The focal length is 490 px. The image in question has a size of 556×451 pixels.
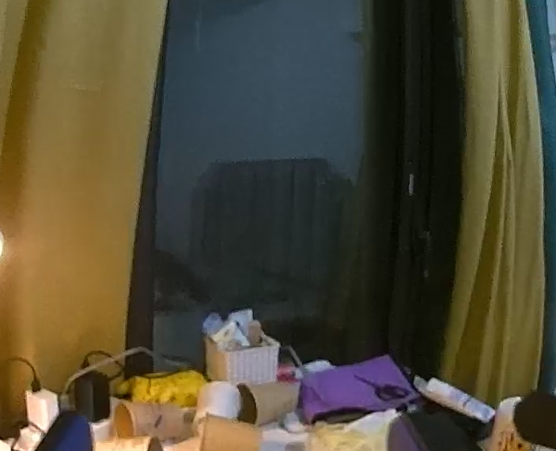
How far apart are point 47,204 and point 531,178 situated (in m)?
1.245

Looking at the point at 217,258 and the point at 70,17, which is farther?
the point at 217,258

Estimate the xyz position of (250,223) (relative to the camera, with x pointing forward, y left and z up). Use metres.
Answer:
(1.138, 0.064, 0.006)

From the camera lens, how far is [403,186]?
136.3cm

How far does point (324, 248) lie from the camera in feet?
4.330

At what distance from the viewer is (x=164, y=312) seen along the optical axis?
965 millimetres

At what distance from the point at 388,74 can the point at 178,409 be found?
113.5 centimetres

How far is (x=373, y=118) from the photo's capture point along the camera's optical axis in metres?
1.404

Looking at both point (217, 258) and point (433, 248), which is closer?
point (217, 258)

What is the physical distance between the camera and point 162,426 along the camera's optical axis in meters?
0.631

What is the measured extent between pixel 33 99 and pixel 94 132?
0.337ft

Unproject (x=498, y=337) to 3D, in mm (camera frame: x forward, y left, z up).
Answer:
(1242, -626, -293)

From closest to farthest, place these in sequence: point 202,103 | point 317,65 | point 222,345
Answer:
point 222,345, point 202,103, point 317,65

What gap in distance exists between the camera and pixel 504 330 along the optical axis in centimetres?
124.1

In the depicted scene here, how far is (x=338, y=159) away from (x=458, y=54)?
21.04 inches

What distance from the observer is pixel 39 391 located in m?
0.586

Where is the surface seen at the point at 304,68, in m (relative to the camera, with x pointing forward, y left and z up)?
(1.232, -0.075, 0.414)

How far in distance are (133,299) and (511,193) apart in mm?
1058

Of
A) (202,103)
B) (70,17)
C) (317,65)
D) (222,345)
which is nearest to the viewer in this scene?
(70,17)

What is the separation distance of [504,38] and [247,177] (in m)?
0.918

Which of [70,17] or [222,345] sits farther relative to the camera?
[222,345]

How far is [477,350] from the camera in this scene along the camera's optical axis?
4.184 ft

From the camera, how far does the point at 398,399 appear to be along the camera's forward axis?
2.534ft
